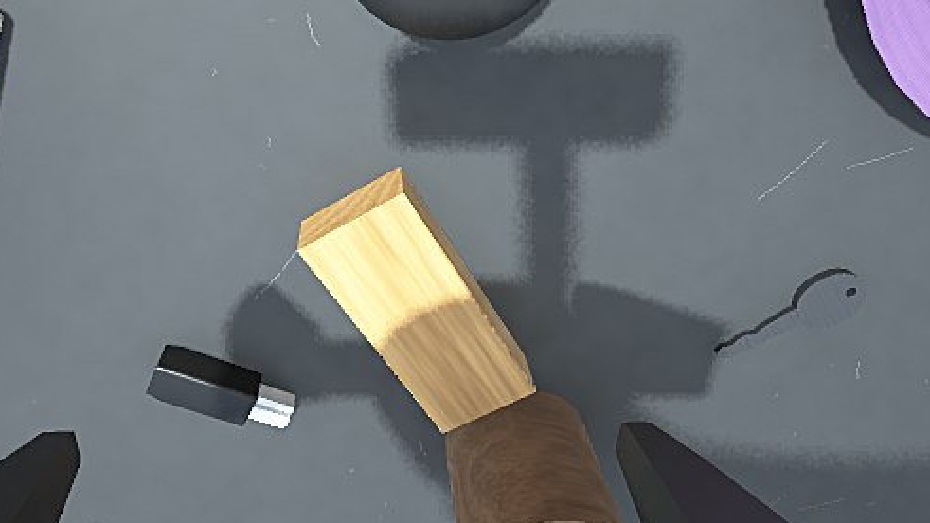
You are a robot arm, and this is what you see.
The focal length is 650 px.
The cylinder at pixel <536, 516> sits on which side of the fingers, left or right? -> Right.
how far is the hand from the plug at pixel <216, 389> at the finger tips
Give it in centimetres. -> 13.0 cm.
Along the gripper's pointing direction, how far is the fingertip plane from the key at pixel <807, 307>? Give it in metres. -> 0.103 m.
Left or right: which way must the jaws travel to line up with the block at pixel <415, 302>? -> Right.
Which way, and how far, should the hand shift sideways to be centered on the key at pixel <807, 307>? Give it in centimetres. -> 16.8 cm right.
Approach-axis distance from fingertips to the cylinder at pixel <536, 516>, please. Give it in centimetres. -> 5.3 cm.
